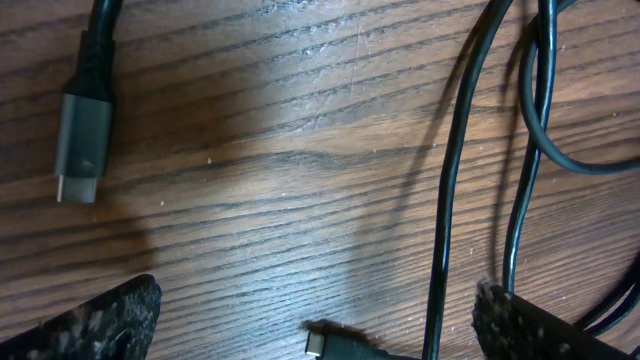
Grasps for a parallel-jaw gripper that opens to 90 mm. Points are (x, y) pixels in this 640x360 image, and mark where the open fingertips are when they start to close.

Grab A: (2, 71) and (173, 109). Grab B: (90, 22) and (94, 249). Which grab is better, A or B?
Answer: A

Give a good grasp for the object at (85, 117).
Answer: [[10, 98], [162, 131]]

